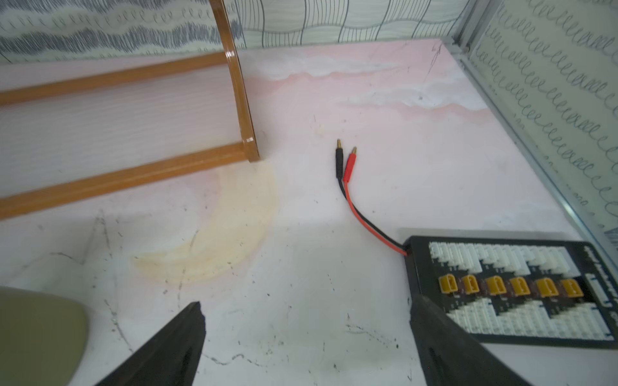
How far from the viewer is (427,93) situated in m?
0.29

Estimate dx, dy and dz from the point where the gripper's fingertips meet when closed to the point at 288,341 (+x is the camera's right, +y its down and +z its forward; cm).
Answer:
(-1.3, 5.4, 6.2)

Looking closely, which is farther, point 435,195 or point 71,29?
point 71,29

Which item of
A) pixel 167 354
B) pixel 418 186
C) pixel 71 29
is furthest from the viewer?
pixel 71 29

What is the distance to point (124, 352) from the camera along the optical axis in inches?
6.18

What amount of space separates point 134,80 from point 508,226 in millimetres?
459

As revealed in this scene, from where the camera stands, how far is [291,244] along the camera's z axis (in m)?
0.19

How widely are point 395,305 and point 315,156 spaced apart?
15.1 centimetres

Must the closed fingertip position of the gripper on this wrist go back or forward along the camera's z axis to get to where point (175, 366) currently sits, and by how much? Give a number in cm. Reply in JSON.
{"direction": "back", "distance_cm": 1.7}

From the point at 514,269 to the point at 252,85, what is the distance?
336 millimetres

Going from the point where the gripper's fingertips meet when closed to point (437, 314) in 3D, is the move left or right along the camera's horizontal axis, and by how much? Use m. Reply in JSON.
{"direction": "right", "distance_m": 0.047}

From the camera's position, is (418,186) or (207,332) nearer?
(207,332)

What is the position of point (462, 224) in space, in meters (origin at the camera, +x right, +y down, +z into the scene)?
(0.144, 0.031, 0.199)

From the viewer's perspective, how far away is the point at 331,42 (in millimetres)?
393

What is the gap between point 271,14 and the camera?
35.4 centimetres

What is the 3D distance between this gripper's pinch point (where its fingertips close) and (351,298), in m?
0.09

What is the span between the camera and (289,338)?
15.8 centimetres

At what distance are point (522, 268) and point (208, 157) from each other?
10.85 inches

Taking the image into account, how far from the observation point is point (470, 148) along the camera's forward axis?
0.798 feet

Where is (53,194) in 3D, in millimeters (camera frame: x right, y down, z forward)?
(-230, 5, 197)

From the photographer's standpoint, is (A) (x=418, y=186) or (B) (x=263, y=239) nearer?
(B) (x=263, y=239)

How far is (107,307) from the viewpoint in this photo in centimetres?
17.2

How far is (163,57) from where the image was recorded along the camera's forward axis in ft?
1.19

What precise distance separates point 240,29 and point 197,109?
0.18 meters

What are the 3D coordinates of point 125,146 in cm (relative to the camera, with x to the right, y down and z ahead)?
(-20.6, -4.4, 24.8)

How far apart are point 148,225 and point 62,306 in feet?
0.24

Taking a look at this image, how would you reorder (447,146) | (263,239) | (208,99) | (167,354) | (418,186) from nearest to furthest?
(167,354)
(263,239)
(418,186)
(447,146)
(208,99)
